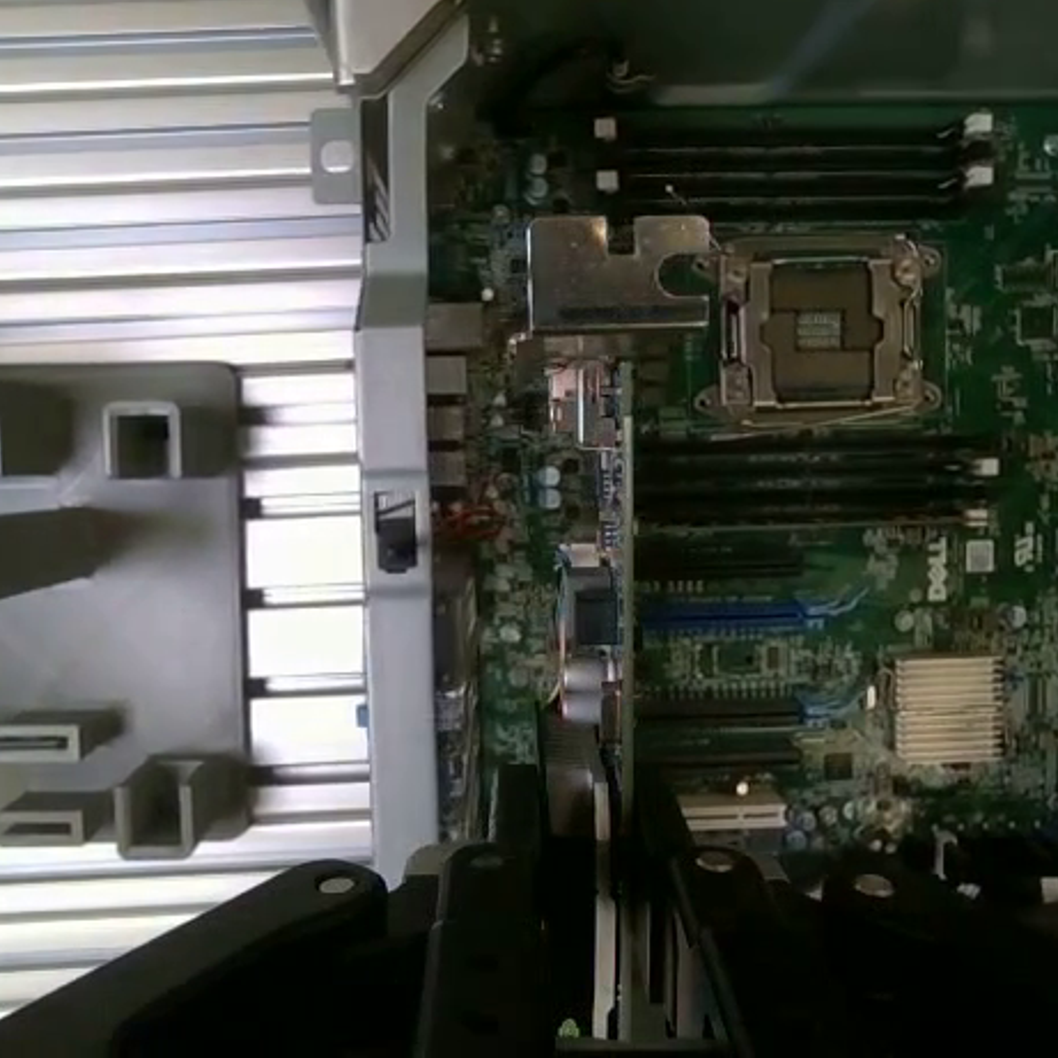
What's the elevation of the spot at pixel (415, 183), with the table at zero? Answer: around 6.0 inches
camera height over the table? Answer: around 15.4 inches
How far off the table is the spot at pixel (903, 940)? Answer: around 11.7 inches
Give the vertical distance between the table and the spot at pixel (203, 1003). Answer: around 12.1 inches
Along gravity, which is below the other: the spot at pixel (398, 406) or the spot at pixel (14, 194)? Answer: the spot at pixel (14, 194)
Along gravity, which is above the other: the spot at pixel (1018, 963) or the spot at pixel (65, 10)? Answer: the spot at pixel (1018, 963)
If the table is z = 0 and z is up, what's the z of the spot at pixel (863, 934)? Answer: around 11.5 inches
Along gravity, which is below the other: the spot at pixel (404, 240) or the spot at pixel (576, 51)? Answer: the spot at pixel (576, 51)
